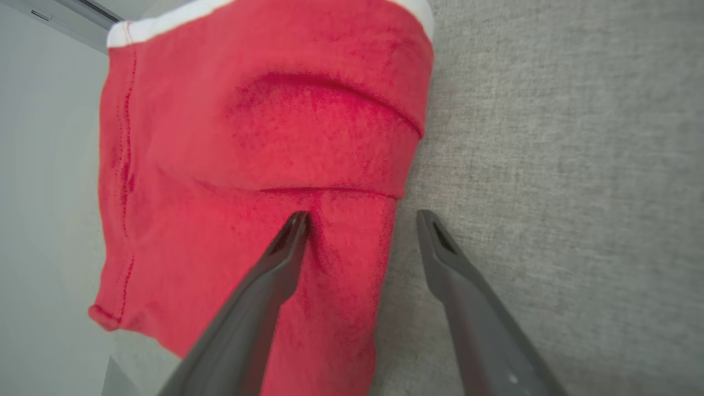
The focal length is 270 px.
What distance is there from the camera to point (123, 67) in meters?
0.136

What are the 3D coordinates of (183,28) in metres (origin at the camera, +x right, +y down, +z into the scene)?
(-0.075, -0.076, 0.119)

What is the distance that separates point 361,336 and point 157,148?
12.4 cm

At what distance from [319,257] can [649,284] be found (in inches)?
3.91

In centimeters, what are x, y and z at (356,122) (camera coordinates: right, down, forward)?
(0.2, -2.5, 9.0)

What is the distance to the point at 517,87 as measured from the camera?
3.84 inches

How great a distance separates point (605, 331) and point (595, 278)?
15mm

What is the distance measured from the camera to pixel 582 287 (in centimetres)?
7.8

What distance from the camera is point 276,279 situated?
77 millimetres

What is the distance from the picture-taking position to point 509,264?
3.48 inches

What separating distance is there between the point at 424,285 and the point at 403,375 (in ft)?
0.110

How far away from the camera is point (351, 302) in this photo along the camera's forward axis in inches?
3.85

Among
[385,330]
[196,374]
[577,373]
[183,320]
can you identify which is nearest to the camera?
[196,374]

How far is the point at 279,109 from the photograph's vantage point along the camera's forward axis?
93 mm

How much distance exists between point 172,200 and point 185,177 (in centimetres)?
2.7

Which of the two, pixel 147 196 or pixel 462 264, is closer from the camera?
pixel 462 264

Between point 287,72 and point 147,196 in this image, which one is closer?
point 287,72

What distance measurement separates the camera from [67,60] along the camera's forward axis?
25.93 inches

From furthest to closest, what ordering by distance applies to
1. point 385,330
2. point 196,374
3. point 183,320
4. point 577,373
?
point 183,320, point 385,330, point 577,373, point 196,374

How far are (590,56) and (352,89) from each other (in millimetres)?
81

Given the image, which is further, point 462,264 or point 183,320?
point 183,320

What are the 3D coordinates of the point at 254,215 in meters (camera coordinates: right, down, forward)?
(-0.042, 0.008, 0.117)

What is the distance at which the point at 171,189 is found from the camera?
0.441ft
